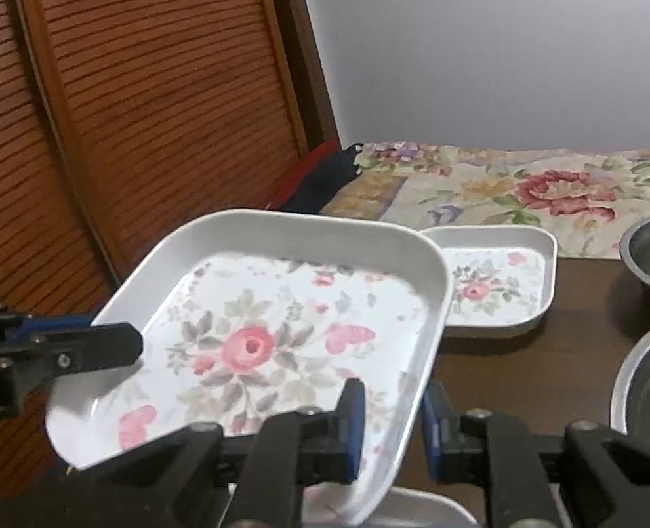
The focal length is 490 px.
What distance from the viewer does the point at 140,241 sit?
3.146 feet

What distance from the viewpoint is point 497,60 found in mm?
1915

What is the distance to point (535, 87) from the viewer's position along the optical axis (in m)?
1.893

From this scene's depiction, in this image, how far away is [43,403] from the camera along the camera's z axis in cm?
77.1

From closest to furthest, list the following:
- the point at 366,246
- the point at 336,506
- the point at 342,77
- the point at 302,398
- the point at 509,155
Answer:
the point at 336,506 < the point at 302,398 < the point at 366,246 < the point at 509,155 < the point at 342,77

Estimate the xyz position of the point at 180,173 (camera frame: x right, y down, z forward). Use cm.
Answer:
(-32.5, -20.0, 103.8)

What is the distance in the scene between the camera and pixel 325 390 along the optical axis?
0.159 meters

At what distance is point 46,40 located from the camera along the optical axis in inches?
27.86

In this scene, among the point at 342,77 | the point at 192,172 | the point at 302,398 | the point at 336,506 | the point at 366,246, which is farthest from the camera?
the point at 342,77

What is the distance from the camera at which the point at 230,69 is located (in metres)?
1.140

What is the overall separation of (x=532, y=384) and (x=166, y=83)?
0.967 meters

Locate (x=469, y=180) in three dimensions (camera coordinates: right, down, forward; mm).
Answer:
(397, -236, 1287)

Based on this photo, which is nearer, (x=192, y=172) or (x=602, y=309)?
(x=602, y=309)

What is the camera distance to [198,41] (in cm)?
103.2

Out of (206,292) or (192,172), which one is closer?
(206,292)

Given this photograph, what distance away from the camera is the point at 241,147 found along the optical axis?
3.953 ft

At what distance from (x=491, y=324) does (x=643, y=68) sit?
1.935m

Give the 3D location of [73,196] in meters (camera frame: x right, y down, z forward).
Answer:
(-0.489, -0.130, 0.838)

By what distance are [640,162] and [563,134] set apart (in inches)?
35.17

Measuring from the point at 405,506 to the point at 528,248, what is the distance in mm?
280

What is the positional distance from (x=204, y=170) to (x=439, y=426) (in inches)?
42.38

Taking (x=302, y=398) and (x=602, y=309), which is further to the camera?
(x=602, y=309)

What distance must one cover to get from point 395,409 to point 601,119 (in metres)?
2.145
